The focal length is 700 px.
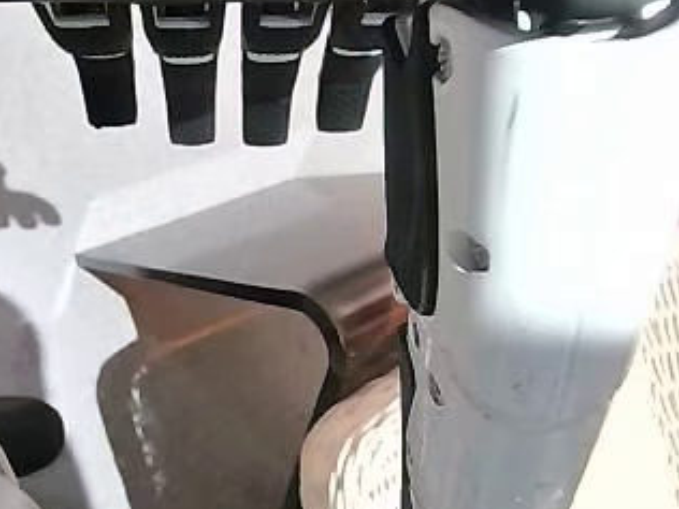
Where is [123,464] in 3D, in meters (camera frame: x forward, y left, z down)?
(0.580, 0.180, 0.174)

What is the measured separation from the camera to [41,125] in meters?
0.544

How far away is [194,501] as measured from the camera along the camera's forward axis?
0.617m

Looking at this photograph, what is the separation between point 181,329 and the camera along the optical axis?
24.34 inches

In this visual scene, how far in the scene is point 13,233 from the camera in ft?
1.731

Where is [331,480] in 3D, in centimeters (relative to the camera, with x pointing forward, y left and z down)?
(29.9, 0.5, 9.1)

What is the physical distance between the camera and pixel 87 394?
56.3 cm

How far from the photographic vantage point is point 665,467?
508mm

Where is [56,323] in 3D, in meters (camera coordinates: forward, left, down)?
(0.549, 0.229, 0.056)

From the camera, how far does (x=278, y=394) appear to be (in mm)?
672

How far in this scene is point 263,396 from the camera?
26.13 inches

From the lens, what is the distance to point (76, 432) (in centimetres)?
55.7
